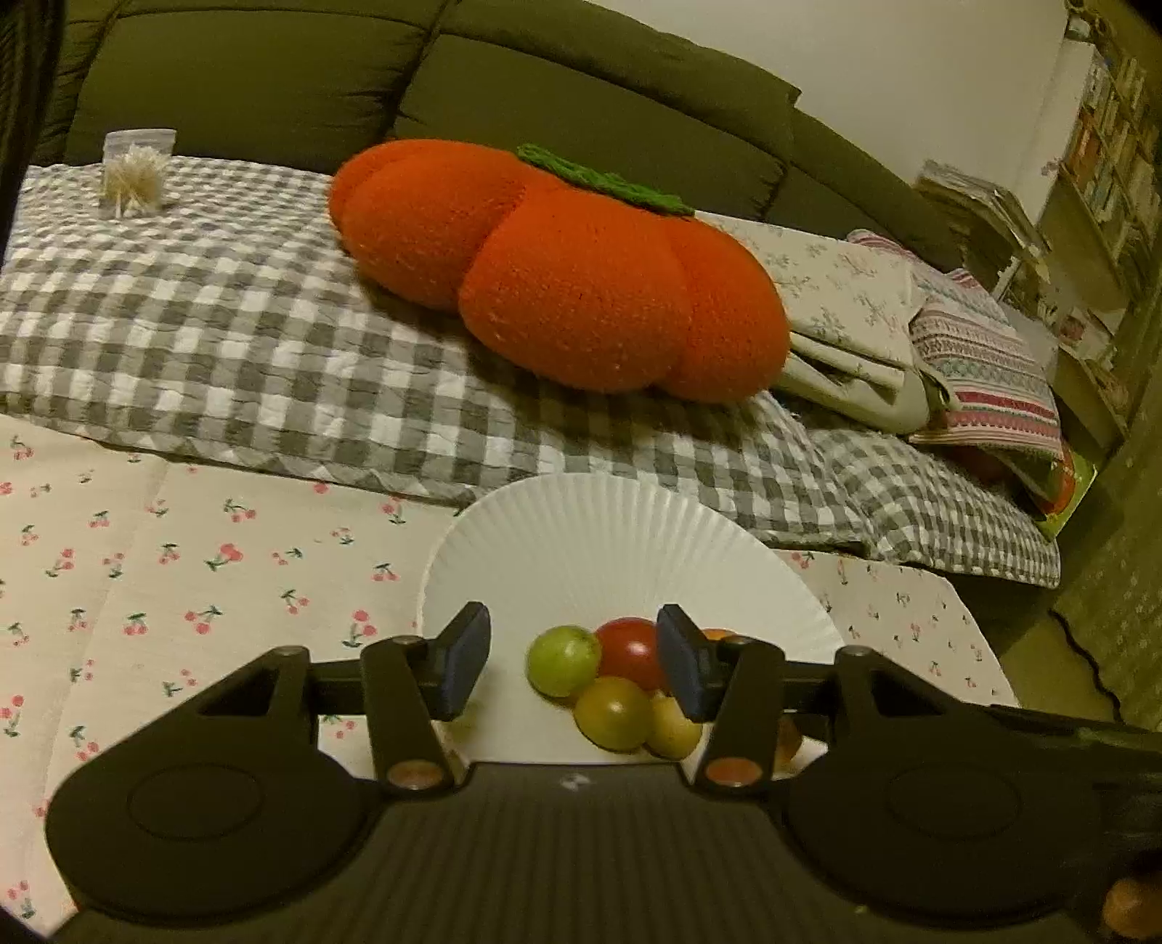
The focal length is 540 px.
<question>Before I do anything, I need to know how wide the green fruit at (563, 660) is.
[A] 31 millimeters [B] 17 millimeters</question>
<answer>A</answer>
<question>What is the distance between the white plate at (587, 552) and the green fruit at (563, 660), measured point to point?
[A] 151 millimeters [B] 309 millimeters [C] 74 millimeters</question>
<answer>C</answer>
